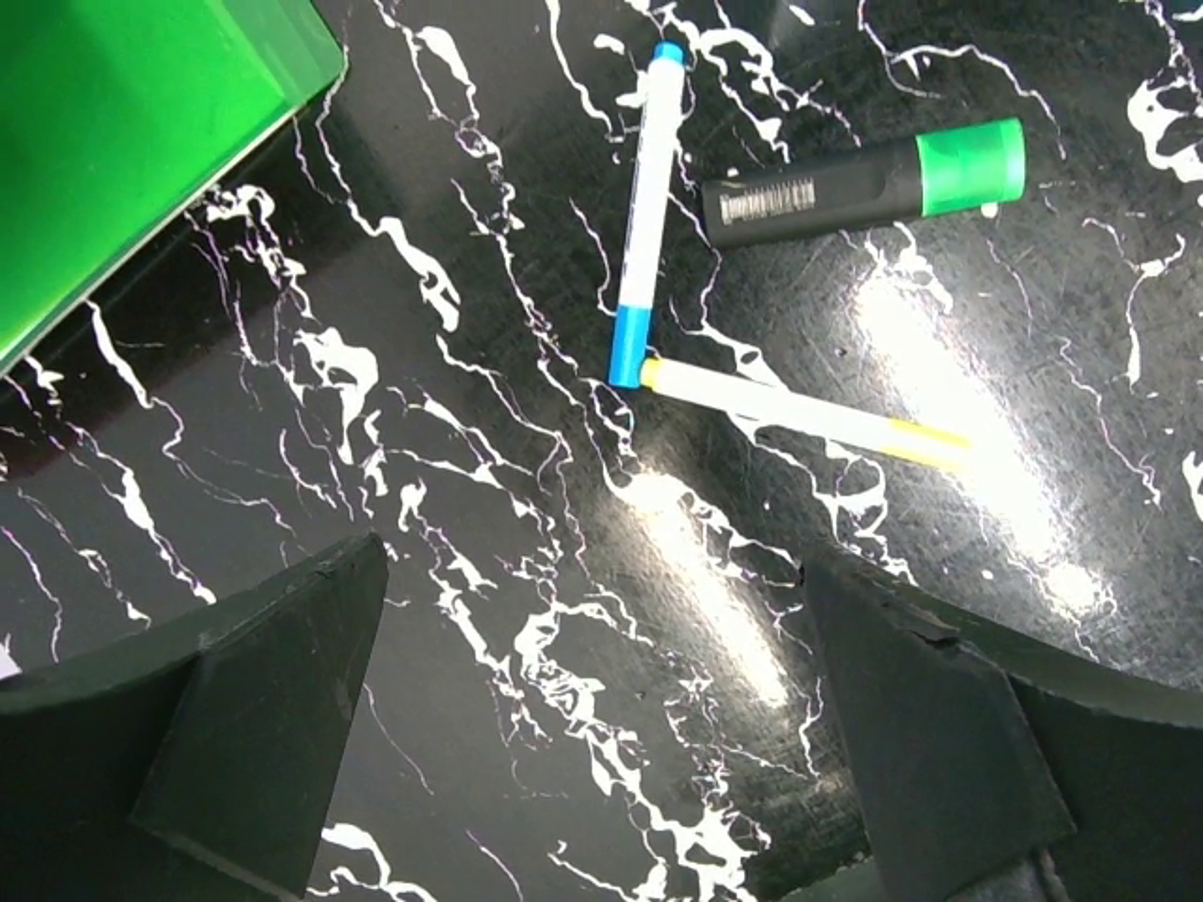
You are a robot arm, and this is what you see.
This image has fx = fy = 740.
- Someone faces the lens and wants the blue-capped marker at pixel (666, 74). Starting from the green cap at pixel (974, 164), which way should they reach, their left or right?
- right
- To keep the blue-capped marker at pixel (666, 74) from colliding with the green cap at pixel (974, 164), which sideways direction in the image should it not be moved, left or right?
- right
